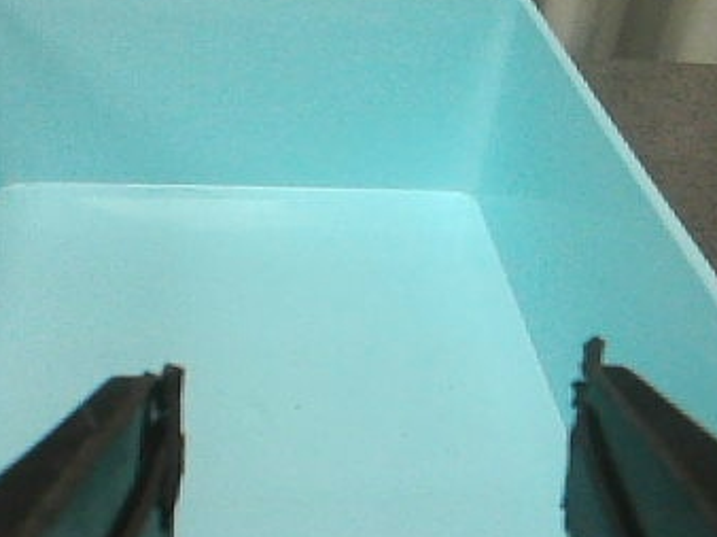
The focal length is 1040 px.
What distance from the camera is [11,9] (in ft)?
1.376

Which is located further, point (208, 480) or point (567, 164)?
point (567, 164)

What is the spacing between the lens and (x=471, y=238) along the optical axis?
462 millimetres

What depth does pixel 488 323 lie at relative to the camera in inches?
16.31

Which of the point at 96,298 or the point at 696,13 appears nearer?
the point at 96,298

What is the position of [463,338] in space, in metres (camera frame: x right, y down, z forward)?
(0.041, 0.027, 0.406)

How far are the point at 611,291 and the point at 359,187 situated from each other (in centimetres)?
17.7

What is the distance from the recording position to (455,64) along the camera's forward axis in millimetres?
455

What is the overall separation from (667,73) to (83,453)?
59.9cm

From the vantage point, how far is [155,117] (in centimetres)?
45.3

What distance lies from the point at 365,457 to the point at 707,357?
124 millimetres

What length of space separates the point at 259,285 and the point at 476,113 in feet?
0.428

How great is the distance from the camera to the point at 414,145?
0.476 meters

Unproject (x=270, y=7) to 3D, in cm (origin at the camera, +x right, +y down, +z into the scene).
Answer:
(-3.7, -10.9, 43.0)

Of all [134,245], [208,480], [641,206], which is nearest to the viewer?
[641,206]

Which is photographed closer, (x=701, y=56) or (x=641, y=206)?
(x=641, y=206)

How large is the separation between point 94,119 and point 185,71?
0.151 ft

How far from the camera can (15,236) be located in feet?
1.419

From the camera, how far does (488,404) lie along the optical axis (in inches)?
14.85

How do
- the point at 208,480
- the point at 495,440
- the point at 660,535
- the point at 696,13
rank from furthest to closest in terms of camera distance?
1. the point at 696,13
2. the point at 495,440
3. the point at 208,480
4. the point at 660,535

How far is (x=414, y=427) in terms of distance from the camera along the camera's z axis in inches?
14.34

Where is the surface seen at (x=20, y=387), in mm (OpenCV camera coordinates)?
(-116, 40, 363)

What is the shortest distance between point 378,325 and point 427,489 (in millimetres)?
82
